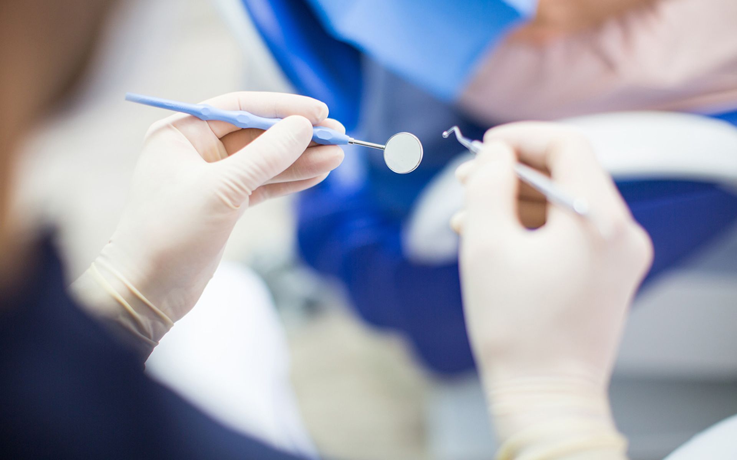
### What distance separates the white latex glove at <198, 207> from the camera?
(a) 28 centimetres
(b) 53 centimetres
a

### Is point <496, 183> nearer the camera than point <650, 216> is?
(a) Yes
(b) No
a

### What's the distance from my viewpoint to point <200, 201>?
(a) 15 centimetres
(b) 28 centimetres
b

